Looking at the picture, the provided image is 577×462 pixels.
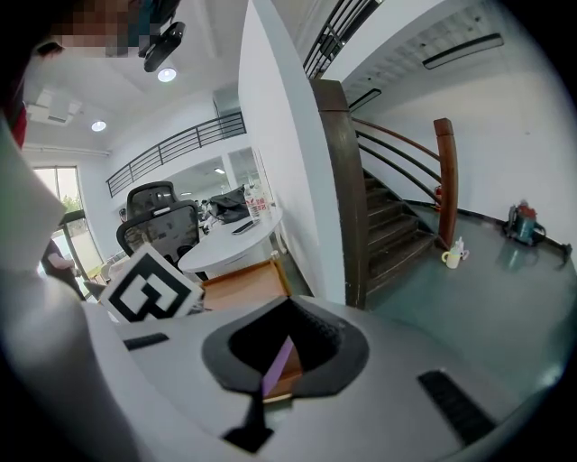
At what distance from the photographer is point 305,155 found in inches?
16.68

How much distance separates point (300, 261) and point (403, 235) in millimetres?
1092

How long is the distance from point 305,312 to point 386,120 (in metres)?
3.386

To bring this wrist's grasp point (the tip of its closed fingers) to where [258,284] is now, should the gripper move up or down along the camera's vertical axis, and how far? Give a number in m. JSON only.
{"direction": "down", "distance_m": 0.107}

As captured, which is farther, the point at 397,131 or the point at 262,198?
the point at 397,131

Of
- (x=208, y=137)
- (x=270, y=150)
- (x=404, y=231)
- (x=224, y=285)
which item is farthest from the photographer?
(x=208, y=137)

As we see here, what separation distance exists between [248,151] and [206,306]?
4.405 meters

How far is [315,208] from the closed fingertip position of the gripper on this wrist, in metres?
0.412

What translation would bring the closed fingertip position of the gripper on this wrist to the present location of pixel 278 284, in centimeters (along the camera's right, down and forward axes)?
(-1.8, 9.6, 24.8)

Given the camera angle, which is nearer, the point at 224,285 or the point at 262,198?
the point at 224,285

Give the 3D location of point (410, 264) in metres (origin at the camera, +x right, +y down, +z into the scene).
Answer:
(1.103, 0.315, 0.955)

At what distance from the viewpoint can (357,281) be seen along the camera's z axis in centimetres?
62.7

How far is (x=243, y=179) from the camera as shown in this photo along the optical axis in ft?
13.118

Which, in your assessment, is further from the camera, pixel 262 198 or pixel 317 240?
pixel 262 198

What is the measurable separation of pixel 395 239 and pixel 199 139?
5.026 meters

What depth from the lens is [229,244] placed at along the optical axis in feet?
1.682

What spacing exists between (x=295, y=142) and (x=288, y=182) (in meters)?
0.284

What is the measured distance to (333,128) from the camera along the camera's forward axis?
0.411m

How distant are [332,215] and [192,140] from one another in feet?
15.727

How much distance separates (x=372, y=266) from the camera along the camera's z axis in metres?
0.971

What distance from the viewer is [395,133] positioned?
125.1 centimetres

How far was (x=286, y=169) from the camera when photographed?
681 mm

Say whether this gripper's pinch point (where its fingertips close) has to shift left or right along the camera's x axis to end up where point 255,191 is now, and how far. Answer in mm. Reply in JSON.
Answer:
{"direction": "left", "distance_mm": 153}

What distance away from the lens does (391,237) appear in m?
1.097

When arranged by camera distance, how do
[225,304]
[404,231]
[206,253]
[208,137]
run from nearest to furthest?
1. [225,304]
2. [206,253]
3. [404,231]
4. [208,137]

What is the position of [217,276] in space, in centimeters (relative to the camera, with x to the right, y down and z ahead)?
(-24.8, 16.7, 44.0)

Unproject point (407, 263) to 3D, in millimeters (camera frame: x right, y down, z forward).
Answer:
(1049, 299, 940)
